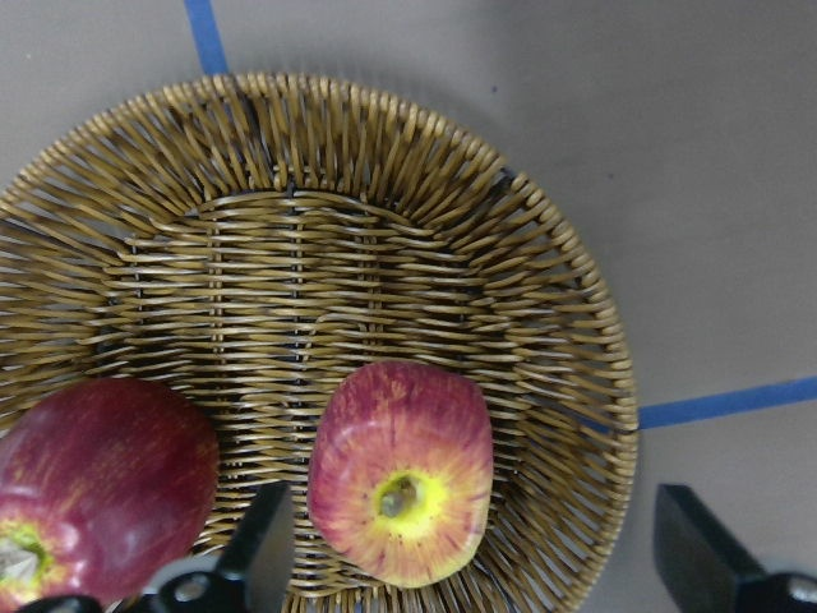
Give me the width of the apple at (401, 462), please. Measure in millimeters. 67
